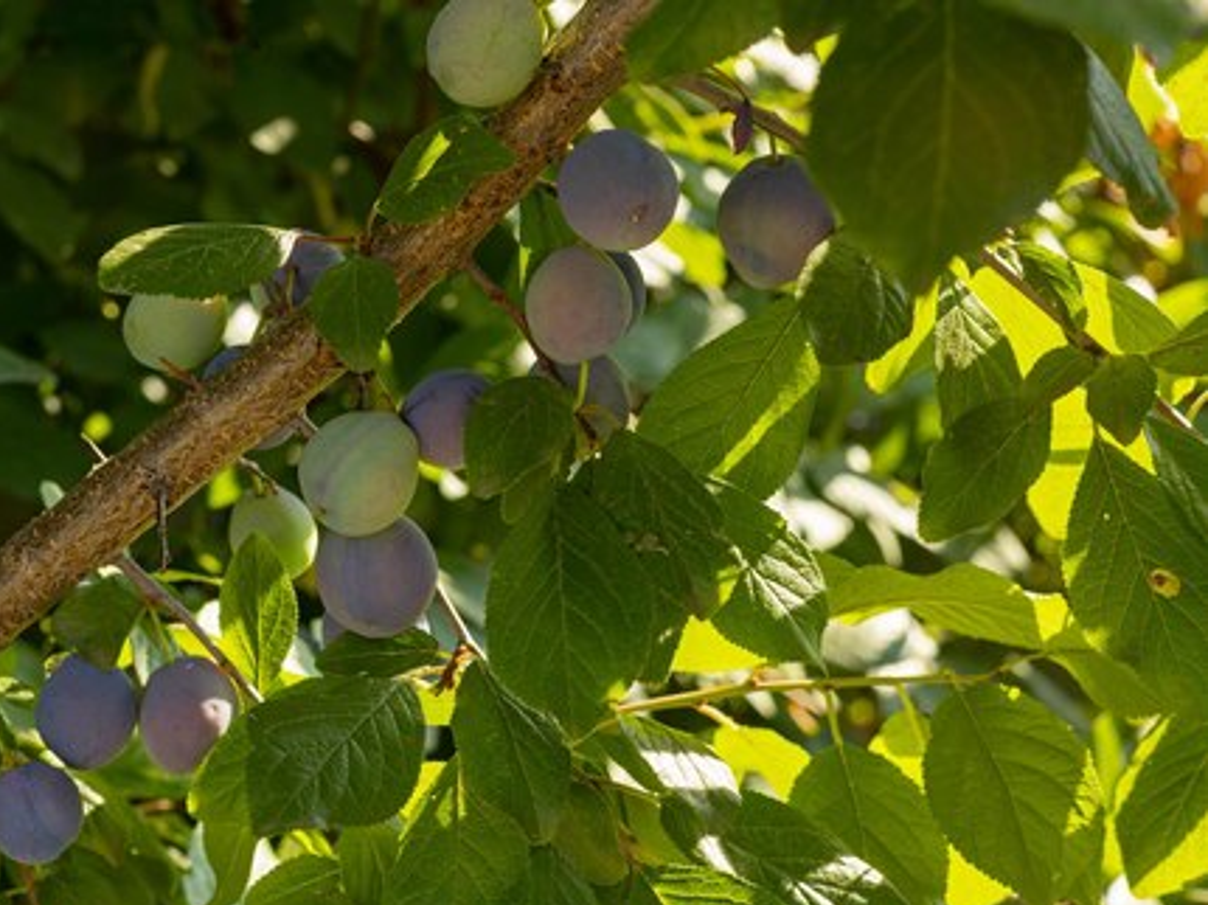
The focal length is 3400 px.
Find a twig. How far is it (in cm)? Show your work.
Pixel: (184, 619)
Edges: (119, 555), (259, 701)
Span in the image = √((259 − 119)² + (701 − 555)²) = 202 px
Actual span ≈ 5.2 cm
Distance = focal length × actual span ÷ span in the image = 3400 × 5.2 ÷ 202 = 87.5 cm
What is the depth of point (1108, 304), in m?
0.881
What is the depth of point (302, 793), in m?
0.792
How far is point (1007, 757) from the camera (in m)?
0.891
